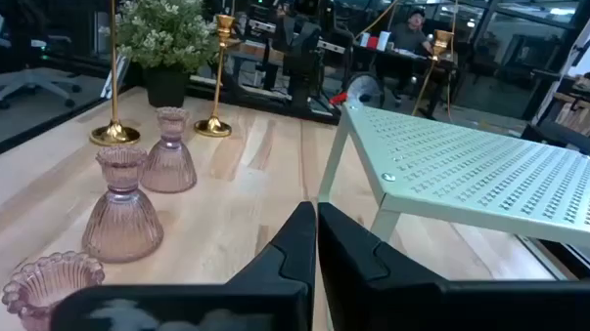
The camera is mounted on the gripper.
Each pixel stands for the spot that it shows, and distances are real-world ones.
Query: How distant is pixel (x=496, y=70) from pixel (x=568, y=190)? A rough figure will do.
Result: roughly 4039 mm
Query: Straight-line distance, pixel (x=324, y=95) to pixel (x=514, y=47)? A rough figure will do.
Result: roughly 3743 mm
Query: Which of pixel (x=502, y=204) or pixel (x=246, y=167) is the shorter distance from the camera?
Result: pixel (x=502, y=204)
